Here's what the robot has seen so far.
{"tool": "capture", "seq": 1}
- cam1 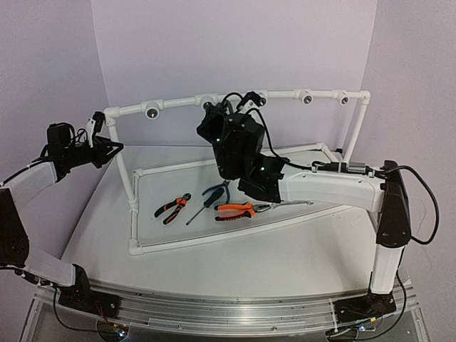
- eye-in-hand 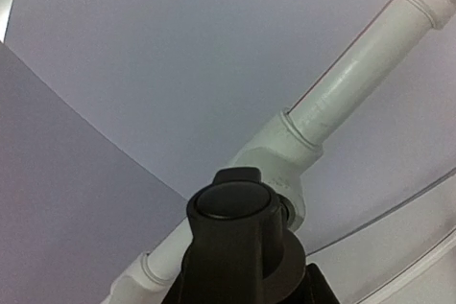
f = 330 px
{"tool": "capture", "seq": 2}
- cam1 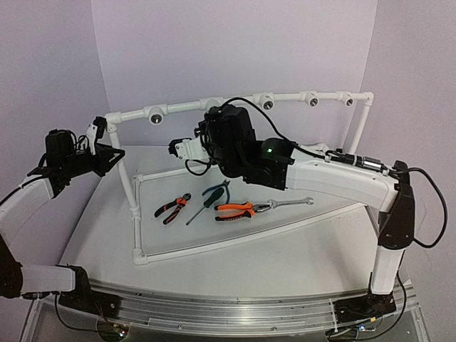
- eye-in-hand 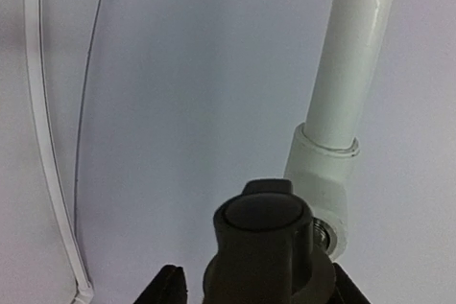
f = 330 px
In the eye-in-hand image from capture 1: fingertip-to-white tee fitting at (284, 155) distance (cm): 7.7
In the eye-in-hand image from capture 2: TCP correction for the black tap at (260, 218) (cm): 0.2 right, then 3.0 up
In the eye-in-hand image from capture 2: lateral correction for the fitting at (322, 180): right
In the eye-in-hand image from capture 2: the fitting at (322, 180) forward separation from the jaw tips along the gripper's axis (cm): 6.2
